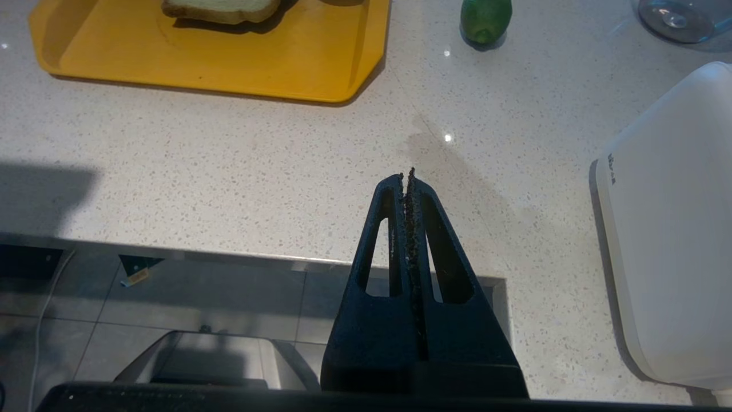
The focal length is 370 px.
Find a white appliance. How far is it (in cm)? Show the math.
Position in the image: (664, 165)
Opposite edges: (663, 95), (663, 381)
Size in pixels = 381 − 95 = 286 px
True size ≈ 23.4 cm
Depth = focal length × true size / size in pixels = 370 × 23.4 / 286 = 30.3 cm
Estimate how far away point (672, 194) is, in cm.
28.6
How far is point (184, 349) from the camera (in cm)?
102.5
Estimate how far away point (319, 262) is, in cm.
35.0
